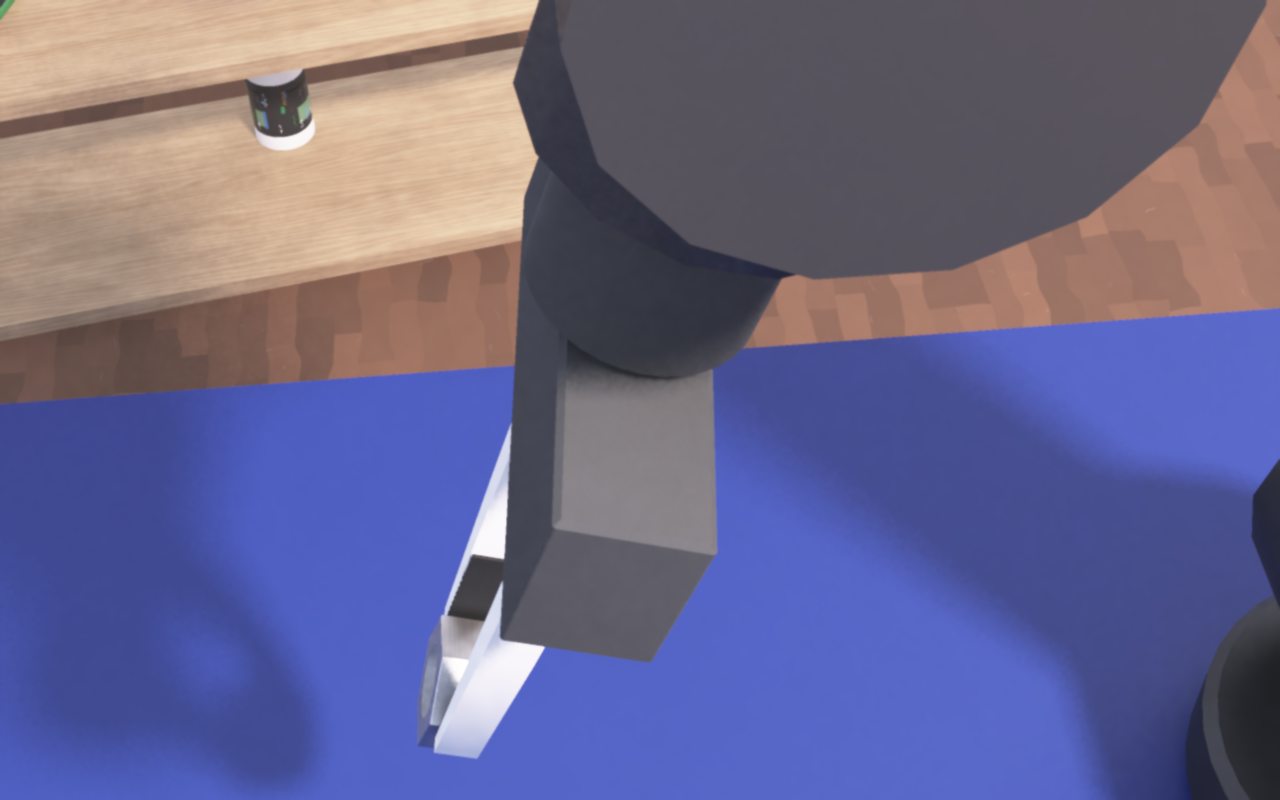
Which lies at the greater depth: point (434, 584) or point (855, 30)? point (434, 584)
How far would I have to move to get from point (710, 83) to point (434, 584) in a straight line? (Unit: m) 0.442m
Give the 3D distance separating point (627, 749) and point (1163, 657). (Unit: m) 0.191m
How far from point (855, 30) is point (370, 242)? (Unit: m) 1.438m
